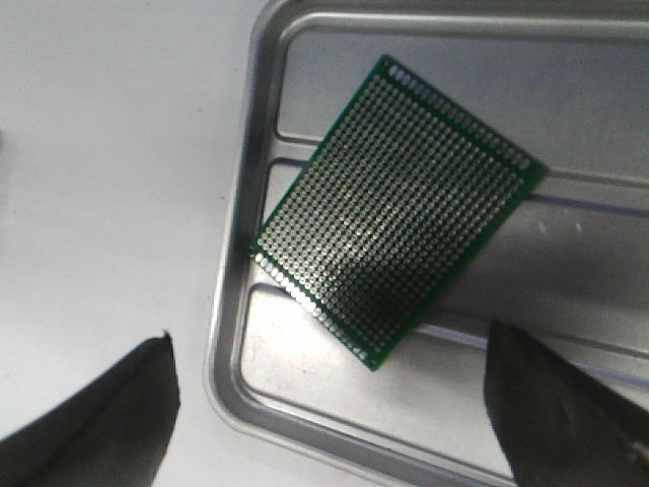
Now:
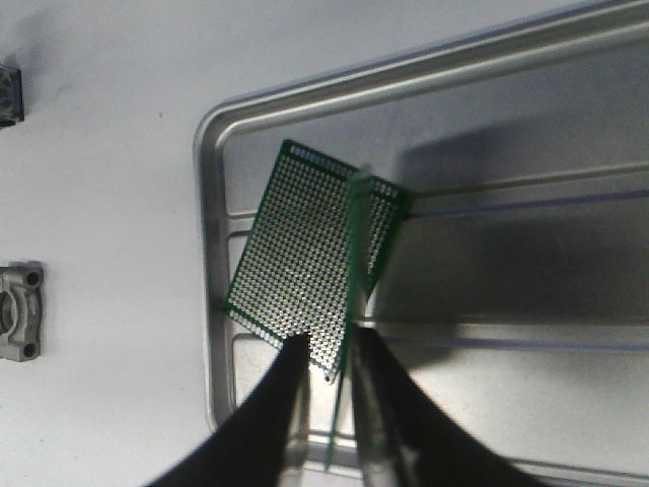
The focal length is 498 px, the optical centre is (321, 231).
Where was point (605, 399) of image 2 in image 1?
out of view
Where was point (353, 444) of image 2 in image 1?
[387, 443]
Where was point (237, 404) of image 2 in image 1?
[242, 363]
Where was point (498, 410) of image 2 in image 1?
hidden
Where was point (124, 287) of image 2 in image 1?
[110, 189]
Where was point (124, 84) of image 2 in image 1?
out of view
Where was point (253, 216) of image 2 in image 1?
[314, 144]
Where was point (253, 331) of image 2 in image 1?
[282, 285]
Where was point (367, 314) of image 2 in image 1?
[443, 300]
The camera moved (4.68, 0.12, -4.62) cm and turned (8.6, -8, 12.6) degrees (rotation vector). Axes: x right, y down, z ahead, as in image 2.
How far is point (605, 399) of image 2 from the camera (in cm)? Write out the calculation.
Match in image 1: out of view, so can't triangulate
Estimated depth ≈ 15.1 cm
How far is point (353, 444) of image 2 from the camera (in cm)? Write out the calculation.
Match in image 1: (387, 443)
Lens distortion: small
Without the rotation = (387, 443) rotated by (-8.6, 8, -12.6) degrees = (527, 517)
Parallax in x = 527 - 353 = 174 px
Pixels from centre = 527 - 321 = 206 px
Depth = (focal length * move right - pixels from centre * move ahead) / parallax = (498 * 4.68 - 206 * (-4.62)) / 174 = (2330.64 - (-951.72)) / 174 = 3282.36 / 174 = 18.9 cm
